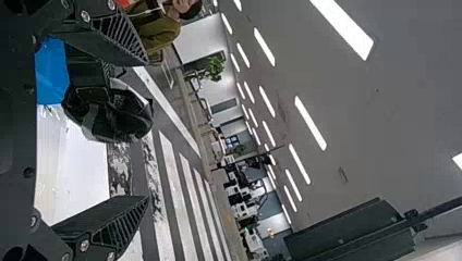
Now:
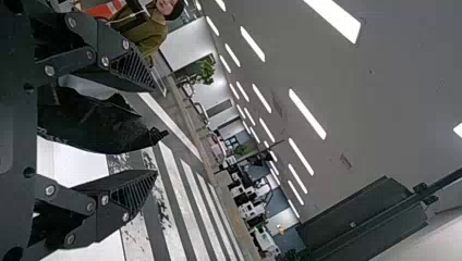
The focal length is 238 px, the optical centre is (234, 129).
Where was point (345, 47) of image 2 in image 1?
[355, 63]
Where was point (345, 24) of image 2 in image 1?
[358, 40]
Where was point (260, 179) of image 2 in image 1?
[257, 181]
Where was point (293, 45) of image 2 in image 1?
[304, 53]
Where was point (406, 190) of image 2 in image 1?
[398, 215]
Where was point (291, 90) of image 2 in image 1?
[297, 98]
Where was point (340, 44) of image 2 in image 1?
[350, 59]
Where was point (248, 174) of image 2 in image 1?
[245, 175]
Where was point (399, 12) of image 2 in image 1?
[413, 36]
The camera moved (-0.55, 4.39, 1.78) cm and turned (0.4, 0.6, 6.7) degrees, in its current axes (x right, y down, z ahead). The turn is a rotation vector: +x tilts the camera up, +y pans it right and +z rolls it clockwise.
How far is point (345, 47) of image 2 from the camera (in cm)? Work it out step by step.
In image 1: (355, 63)
Lens distortion: small
Corrected for the turn = (355, 63) rotated by (-0.4, -0.6, -6.7) degrees = (343, 52)
Disparity in y = 52 - 47 = 5 px, too small to triangulate
Estimated depth ≈ 269.5 cm
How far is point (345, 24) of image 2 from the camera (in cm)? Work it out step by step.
In image 1: (358, 40)
Lens distortion: small
Corrected for the turn = (358, 40) rotated by (-0.4, -0.6, -6.7) degrees = (343, 29)
Disparity in y = 29 - 24 = 5 px, too small to triangulate
Estimated depth ≈ 241.4 cm
